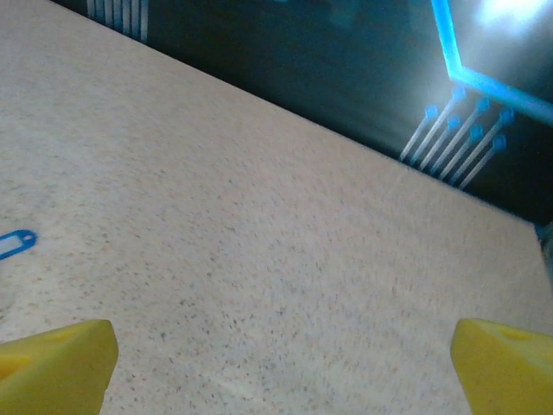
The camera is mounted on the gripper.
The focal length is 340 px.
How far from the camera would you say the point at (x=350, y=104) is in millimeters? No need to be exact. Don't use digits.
five hundred forty-five millimetres

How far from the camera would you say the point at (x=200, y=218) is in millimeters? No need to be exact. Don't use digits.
three hundred fifty-five millimetres

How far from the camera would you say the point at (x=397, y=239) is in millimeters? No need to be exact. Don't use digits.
four hundred nineteen millimetres

